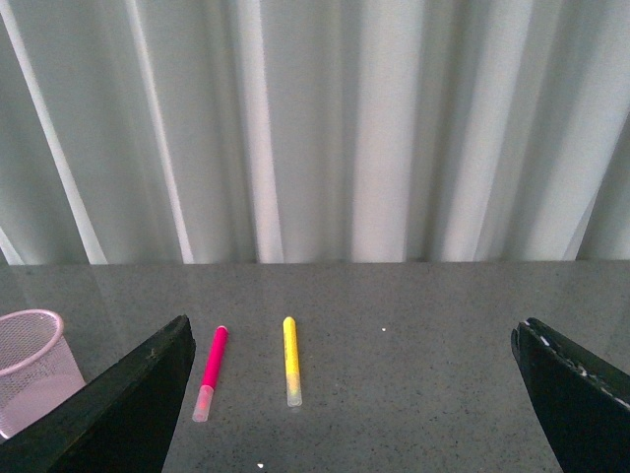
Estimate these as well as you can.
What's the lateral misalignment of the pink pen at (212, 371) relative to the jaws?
12.7 cm left
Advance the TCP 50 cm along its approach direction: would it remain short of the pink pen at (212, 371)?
no
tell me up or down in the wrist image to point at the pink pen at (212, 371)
down
